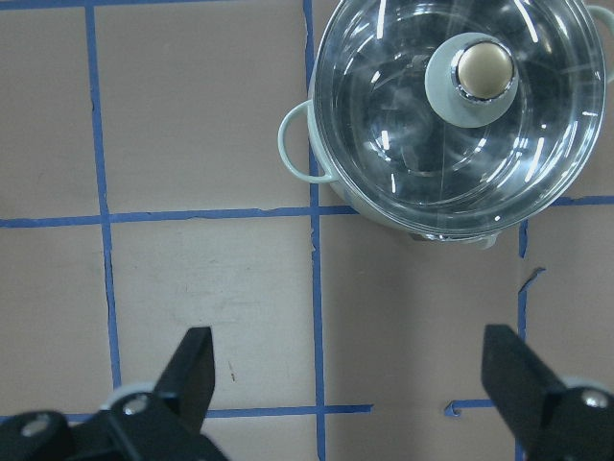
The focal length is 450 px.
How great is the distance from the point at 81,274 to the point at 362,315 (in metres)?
0.329

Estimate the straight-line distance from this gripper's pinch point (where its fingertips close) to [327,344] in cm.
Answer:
38.2

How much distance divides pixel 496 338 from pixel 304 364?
1.387 ft

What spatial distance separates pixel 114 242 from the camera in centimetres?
51.4

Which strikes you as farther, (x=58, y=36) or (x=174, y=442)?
(x=58, y=36)

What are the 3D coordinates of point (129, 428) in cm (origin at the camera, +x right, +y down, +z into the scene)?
(-3.8, 4.1, 9.1)

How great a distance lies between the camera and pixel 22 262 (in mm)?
515

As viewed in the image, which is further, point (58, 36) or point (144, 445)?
point (58, 36)

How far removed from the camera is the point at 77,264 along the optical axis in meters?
0.516

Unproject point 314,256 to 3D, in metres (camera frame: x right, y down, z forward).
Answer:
(-0.001, 0.032, 0.518)

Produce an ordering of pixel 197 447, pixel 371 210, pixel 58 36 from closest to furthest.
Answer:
1. pixel 197 447
2. pixel 371 210
3. pixel 58 36

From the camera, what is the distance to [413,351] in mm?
529

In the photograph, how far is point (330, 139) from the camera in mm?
377

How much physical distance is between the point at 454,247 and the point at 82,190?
42.9cm

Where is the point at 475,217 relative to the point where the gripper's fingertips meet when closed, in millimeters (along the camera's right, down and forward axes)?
(127, -48, 228)

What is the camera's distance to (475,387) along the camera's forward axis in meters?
0.534

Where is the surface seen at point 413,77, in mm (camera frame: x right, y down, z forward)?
(91, -139, 413)

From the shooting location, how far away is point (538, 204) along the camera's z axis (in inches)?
14.88

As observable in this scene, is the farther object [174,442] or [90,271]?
[90,271]

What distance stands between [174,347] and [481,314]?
362 millimetres

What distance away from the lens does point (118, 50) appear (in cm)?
49.3

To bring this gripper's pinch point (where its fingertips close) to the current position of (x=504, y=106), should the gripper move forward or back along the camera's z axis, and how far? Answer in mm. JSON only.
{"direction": "forward", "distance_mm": 168}

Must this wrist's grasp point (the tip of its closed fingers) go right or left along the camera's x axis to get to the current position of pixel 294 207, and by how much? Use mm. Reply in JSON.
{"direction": "left", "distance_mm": 35}

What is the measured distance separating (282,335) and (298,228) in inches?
5.05

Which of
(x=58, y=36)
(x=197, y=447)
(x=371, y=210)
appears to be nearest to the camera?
(x=197, y=447)

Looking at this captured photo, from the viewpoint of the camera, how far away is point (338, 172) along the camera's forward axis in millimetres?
372

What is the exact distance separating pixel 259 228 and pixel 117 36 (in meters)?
0.261
